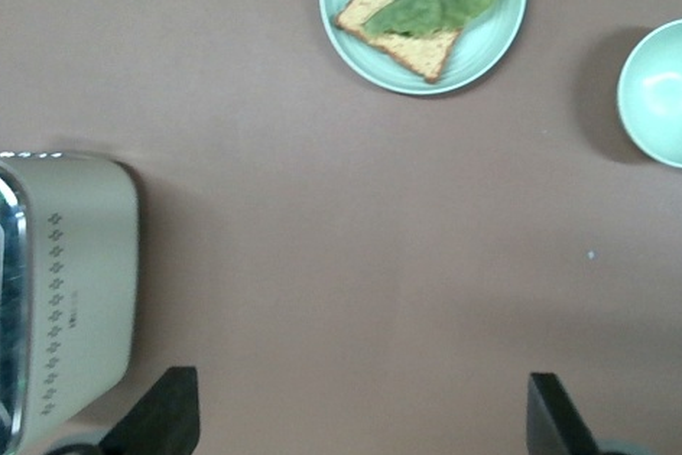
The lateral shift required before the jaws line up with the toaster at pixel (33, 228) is 27 centimeters left.
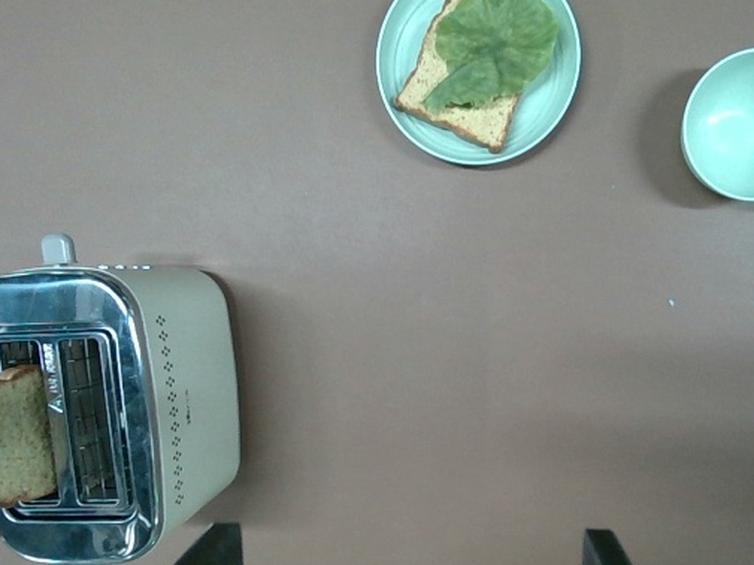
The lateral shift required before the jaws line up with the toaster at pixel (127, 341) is 25 centimeters left.
